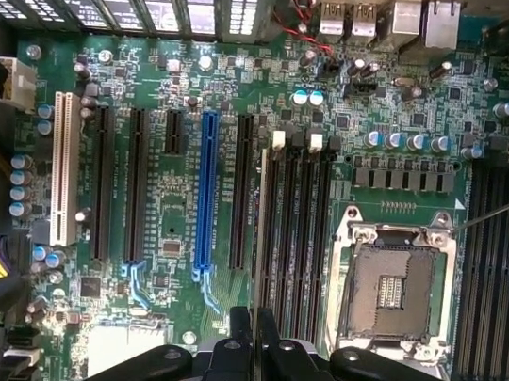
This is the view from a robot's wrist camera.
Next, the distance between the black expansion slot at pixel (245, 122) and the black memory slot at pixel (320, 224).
74 millimeters

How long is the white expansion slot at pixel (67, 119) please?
84 millimeters

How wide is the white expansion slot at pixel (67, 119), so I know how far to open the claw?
13 millimeters

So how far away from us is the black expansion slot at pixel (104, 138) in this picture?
209 millimeters

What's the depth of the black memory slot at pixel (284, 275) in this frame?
222 millimeters

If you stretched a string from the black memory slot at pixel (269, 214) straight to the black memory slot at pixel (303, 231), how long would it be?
23 millimeters

